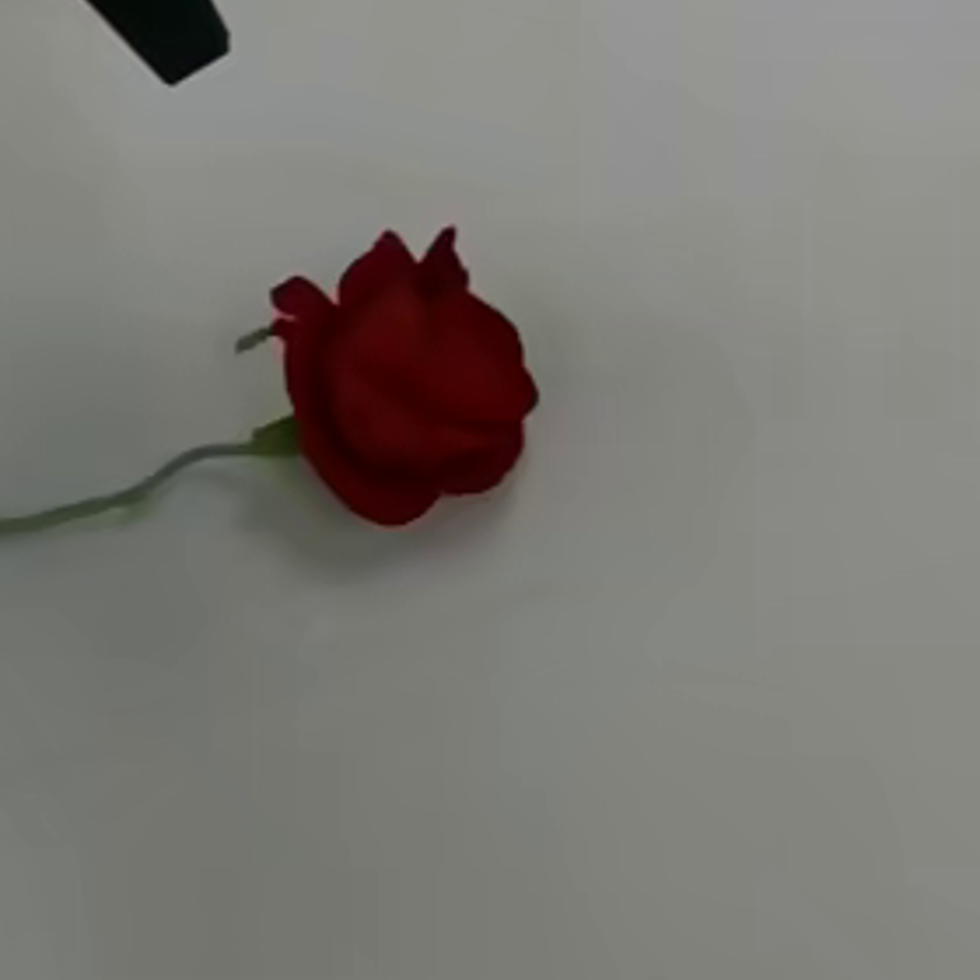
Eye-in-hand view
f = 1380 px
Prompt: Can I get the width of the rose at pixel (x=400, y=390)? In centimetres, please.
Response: 7.9cm

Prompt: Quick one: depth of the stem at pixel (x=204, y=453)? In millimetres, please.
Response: 497mm

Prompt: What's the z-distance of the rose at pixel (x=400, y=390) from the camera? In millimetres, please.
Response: 440mm

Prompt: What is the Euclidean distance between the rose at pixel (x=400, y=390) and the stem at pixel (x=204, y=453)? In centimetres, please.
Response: 10.2cm

